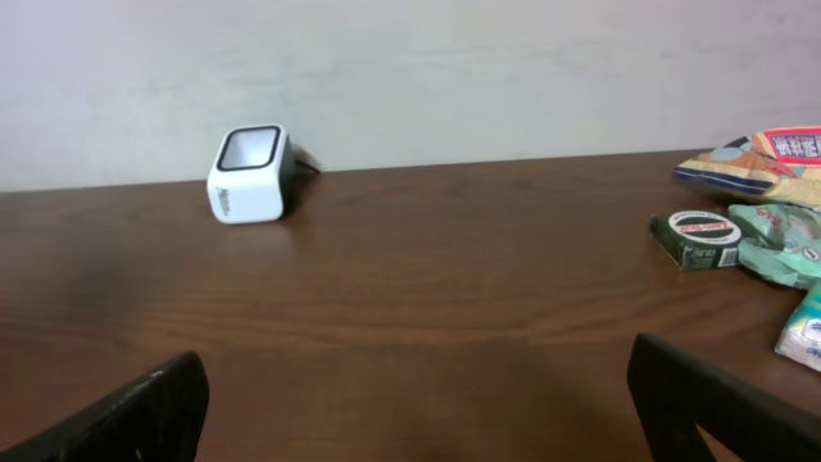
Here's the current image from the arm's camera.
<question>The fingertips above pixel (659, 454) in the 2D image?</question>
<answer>Yes</answer>
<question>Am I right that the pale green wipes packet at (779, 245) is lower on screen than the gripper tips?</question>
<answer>No</answer>
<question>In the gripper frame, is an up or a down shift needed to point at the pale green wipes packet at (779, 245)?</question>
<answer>down</answer>
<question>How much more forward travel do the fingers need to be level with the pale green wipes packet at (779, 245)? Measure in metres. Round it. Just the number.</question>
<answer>0.24</answer>
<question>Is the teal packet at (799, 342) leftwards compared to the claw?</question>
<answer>No</answer>
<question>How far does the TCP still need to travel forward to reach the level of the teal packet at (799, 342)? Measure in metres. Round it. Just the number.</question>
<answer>0.15</answer>
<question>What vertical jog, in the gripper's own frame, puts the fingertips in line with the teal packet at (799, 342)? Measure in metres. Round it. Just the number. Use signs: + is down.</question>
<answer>0.11</answer>
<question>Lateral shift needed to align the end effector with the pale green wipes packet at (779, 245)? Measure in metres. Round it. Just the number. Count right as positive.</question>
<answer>0.31</answer>
